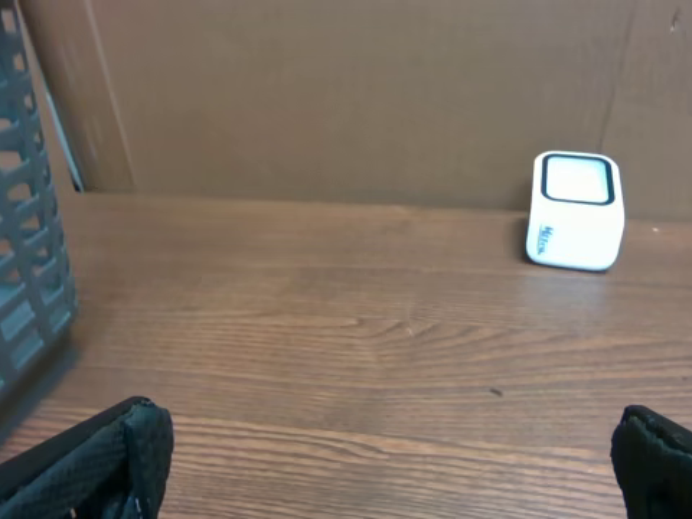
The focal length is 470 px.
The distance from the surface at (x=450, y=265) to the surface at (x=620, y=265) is 18.0 centimetres.
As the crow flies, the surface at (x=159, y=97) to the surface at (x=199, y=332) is 42.7 centimetres.
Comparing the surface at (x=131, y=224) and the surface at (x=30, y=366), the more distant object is the surface at (x=131, y=224).
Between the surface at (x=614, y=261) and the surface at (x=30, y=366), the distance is 52.0 centimetres.
